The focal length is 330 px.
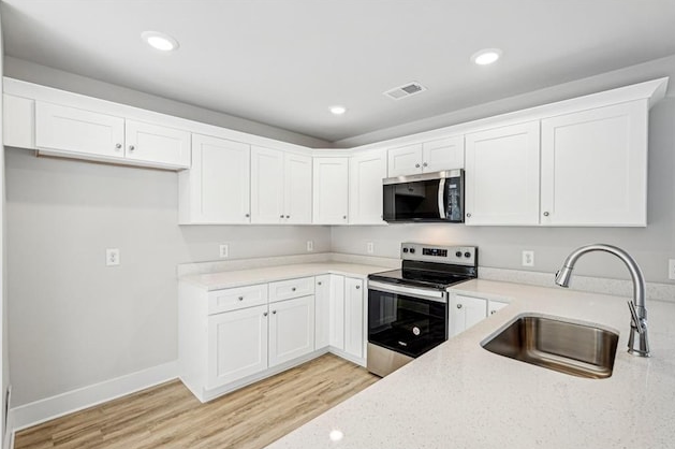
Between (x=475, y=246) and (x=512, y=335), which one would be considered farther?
(x=475, y=246)

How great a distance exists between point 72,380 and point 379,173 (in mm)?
3038

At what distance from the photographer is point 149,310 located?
2767mm

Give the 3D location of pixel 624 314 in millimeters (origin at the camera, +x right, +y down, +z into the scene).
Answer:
(1532, 479, 1757)

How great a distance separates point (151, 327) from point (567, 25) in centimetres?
357

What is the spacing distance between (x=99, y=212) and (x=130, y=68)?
1086mm

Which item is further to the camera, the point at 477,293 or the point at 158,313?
the point at 158,313

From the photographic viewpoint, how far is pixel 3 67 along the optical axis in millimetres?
2105

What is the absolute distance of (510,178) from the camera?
2486 millimetres

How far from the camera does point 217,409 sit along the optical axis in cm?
241

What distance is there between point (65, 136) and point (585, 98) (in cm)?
335

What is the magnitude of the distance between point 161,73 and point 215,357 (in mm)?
2134

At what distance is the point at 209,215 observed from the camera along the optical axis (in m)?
2.80

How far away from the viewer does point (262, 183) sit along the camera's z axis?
3176mm

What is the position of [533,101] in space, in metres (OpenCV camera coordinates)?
(1.60, -1.00, 2.68)

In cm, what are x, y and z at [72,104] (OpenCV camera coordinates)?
(-171, -77, 212)

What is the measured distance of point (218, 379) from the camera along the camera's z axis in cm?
254

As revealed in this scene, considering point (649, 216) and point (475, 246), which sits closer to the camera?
point (649, 216)

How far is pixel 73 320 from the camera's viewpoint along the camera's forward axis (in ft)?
7.88

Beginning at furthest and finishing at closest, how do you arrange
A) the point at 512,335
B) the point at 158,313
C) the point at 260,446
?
the point at 158,313, the point at 260,446, the point at 512,335

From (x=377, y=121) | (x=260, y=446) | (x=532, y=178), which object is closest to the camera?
(x=260, y=446)

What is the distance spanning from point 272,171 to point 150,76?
48.9 inches

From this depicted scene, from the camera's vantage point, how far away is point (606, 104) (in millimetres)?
2076
